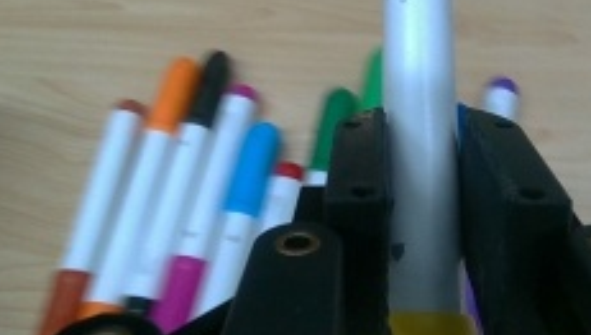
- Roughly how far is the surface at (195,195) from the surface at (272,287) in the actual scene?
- Roughly 19.2 cm.
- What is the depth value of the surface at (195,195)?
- Roughly 25.2 cm.
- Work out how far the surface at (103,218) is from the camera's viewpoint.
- Roughly 25.8 cm.
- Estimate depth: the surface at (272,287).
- Roughly 6.5 cm.
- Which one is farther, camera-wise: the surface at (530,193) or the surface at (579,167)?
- The surface at (579,167).
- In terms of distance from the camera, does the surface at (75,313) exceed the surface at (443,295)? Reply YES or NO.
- YES.
